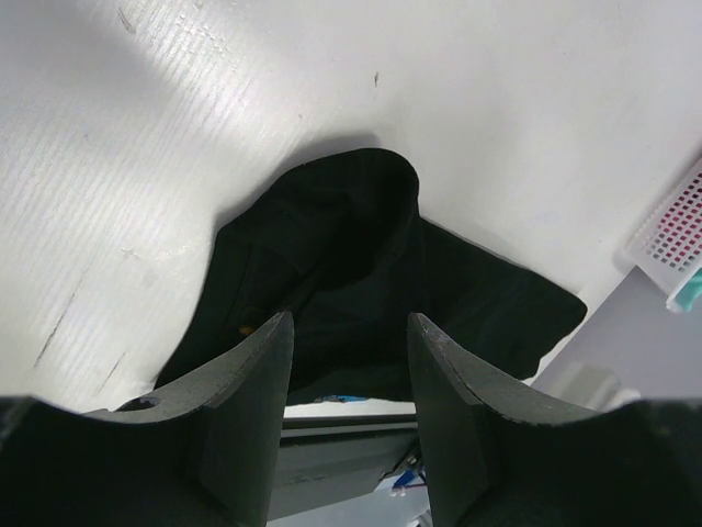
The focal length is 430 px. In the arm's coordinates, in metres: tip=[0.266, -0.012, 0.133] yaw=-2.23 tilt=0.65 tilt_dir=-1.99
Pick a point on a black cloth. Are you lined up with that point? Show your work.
Black cloth: at (335, 247)
Where the gripper would land if it went straight down: (210, 175)
Error right in the picture ≈ 0.068 m
Error up in the picture ≈ -0.074 m
Picture right, in the arm's axes = (cos(yaw), sin(yaw)) = (cos(-2.23), sin(-2.23)) = (-0.612, -0.790)
Picture up, in the arm's axes = (-sin(yaw), cos(yaw)) = (0.790, -0.612)
Move = error right × picture right + error up × picture up = 0.068 × (-0.612, -0.790) + (-0.074) × (0.790, -0.612) = (-0.100, -0.008) m
Target = tip + move = (0.266, -0.012) + (-0.100, -0.008) = (0.166, -0.020) m
Distance to move = √((-0.100)² + (-0.008)²) = 0.100 m
Lined up (within 0.02 m)? 0.100 ≥ 0.02, so no
